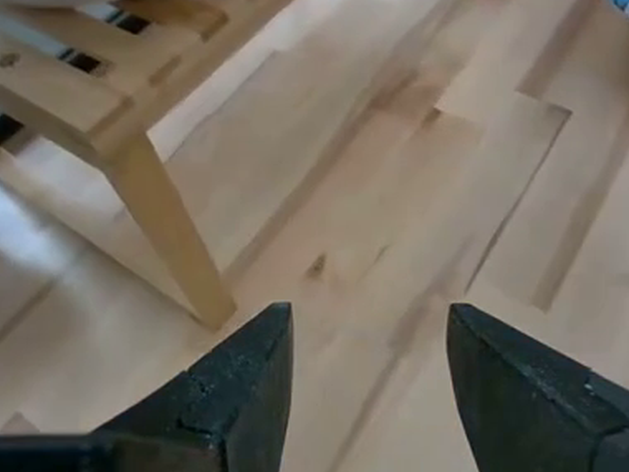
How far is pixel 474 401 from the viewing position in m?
0.090

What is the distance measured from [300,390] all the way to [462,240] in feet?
0.435

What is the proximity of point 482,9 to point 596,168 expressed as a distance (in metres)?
0.185

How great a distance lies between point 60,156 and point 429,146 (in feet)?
0.898

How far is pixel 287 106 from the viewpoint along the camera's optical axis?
0.411m

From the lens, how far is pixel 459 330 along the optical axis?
9.7cm

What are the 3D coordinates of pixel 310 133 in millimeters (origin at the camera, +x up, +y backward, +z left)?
(75, -393, 3)

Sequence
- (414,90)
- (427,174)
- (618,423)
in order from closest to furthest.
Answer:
1. (618,423)
2. (427,174)
3. (414,90)

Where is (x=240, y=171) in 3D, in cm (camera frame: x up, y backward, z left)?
(4.6, -38.0, 5.2)

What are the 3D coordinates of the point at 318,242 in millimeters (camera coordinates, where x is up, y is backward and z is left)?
(-4, -340, -3)

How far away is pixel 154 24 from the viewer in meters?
0.202

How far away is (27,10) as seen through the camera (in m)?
0.214

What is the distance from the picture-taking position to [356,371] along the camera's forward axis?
0.292m

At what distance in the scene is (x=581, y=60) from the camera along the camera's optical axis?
401mm

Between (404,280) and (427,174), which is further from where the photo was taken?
(427,174)

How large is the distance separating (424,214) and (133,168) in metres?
0.199

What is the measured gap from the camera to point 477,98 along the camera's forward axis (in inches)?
15.42

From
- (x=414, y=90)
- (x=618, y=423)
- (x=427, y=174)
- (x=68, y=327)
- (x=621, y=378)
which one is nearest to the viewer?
(x=618, y=423)

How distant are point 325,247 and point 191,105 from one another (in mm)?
175

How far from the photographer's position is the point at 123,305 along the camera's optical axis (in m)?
0.331

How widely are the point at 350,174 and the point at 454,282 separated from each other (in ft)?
0.342

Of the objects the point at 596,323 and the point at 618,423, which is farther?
the point at 596,323

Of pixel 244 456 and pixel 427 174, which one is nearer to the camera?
pixel 244 456
